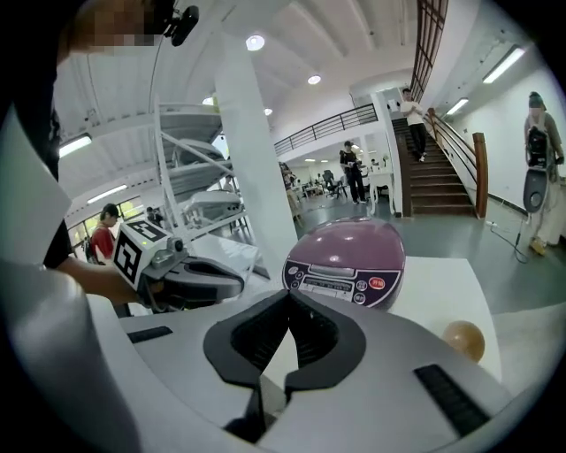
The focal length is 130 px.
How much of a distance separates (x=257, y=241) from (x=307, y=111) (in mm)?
7521

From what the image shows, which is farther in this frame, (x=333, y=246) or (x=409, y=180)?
(x=409, y=180)

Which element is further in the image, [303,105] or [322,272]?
[303,105]

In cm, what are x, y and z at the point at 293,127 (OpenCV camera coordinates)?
(20.4, -526.7, 628.7)

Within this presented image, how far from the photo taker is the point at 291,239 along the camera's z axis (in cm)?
104.0

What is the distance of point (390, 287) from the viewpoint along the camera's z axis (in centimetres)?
16.1

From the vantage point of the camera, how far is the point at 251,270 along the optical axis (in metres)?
1.04

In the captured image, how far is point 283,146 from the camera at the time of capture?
700.5 centimetres

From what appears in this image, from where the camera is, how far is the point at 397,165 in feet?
5.41

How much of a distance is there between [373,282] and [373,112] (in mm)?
7128

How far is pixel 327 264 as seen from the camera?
0.23 metres

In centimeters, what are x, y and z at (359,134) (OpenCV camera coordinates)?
(299.6, -390.9, 468.2)

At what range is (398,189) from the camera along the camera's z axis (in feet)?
5.86

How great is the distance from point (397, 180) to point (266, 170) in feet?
6.95

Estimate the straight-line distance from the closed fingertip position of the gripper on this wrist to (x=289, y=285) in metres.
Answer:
0.14

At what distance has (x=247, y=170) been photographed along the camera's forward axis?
0.79m

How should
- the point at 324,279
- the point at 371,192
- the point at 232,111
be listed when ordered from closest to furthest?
1. the point at 324,279
2. the point at 232,111
3. the point at 371,192

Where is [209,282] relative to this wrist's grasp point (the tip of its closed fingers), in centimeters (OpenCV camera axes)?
(-9.2, 1.8, 3.7)

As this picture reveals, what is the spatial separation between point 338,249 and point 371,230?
0.314 feet

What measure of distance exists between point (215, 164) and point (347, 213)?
279.6cm

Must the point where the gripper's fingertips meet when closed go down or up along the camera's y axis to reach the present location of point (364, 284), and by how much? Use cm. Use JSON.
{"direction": "down", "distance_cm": 3.7}

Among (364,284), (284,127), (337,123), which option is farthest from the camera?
(284,127)

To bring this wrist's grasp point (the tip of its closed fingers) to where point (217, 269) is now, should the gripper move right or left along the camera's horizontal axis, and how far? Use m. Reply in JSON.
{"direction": "left", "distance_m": 0.101}

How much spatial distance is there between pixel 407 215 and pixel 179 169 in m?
2.85

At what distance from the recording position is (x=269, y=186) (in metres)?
0.88

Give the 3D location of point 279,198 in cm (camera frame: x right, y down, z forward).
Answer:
(-7.3, -19.0, 93.3)

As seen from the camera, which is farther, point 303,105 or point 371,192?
point 303,105
